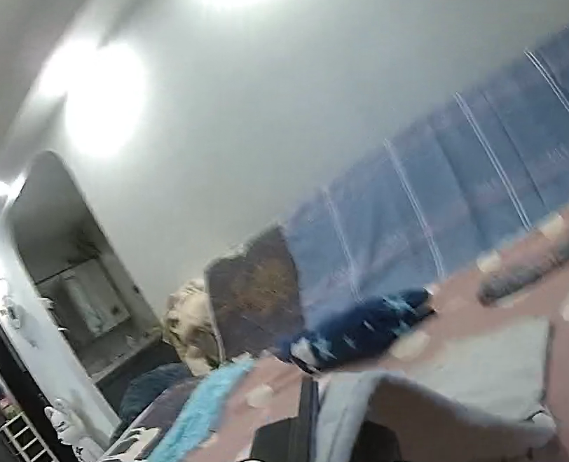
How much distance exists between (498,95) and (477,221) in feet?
1.474

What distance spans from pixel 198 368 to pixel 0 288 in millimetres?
2677

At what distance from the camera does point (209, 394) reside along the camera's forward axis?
45.73 inches

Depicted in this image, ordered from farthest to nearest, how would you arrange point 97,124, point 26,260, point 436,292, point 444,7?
point 26,260 > point 97,124 > point 444,7 > point 436,292

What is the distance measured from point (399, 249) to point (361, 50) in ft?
2.664

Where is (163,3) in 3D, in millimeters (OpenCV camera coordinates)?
(-626, -1161, 1918)

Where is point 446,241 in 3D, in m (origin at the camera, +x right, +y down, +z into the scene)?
(0.492, 0.027, 1.251)

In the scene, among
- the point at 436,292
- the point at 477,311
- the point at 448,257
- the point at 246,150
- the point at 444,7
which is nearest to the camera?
the point at 477,311

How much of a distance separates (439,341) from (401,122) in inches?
44.58

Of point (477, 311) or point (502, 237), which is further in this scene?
point (502, 237)

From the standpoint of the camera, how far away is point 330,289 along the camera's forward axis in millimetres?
1514

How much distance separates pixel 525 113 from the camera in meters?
1.184

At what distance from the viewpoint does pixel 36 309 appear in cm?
309.5

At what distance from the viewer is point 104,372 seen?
3.431 meters

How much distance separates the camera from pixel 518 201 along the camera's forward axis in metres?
1.129

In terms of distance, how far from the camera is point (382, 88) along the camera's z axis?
1579 mm

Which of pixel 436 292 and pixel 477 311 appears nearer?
pixel 477 311

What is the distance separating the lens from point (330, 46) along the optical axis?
5.357ft

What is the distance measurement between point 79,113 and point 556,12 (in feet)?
7.965

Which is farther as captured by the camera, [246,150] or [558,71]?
[246,150]

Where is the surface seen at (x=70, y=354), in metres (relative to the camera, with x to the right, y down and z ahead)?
(-1.743, 0.939, 3.069)

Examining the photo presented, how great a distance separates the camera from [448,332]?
62.3 cm

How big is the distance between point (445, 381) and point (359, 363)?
28.6 centimetres
